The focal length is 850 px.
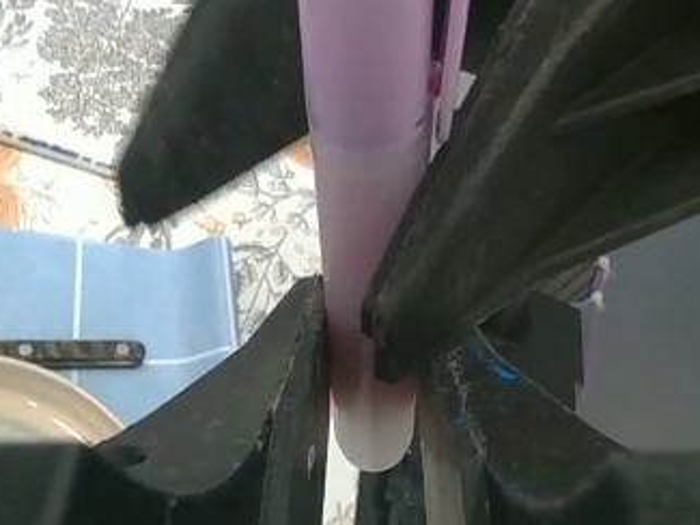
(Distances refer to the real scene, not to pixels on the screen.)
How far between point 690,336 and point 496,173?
607mm

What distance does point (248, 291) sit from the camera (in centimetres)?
49.5

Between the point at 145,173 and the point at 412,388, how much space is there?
5.3cm

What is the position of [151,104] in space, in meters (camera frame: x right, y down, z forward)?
(-0.029, -0.024, 0.125)

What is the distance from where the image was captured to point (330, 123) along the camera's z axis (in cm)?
9.5

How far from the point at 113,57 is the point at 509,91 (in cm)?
49.8

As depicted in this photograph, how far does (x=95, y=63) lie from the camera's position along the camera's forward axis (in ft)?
1.768

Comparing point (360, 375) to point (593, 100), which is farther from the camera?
point (360, 375)

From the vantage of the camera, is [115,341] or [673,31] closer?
[673,31]

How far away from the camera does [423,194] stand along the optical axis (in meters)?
0.099

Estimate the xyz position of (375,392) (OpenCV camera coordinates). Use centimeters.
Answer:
(0.4, 2.0, 13.2)

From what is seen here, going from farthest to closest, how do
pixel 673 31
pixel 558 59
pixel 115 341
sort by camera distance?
pixel 115 341
pixel 673 31
pixel 558 59

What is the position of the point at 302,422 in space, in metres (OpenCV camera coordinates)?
(-0.005, 0.016, 0.085)

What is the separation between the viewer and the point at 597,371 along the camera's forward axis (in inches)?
22.88

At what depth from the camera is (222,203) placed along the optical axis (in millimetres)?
521

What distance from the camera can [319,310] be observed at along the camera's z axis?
12.4 cm

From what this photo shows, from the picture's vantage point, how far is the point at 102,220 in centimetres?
47.7

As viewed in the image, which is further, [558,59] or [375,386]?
[375,386]

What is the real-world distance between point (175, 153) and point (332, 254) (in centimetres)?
3.1

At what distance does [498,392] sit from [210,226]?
0.428 m

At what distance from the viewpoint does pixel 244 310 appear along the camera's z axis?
485 mm

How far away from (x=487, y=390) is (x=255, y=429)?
0.086ft

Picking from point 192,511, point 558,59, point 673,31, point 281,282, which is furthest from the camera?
point 281,282
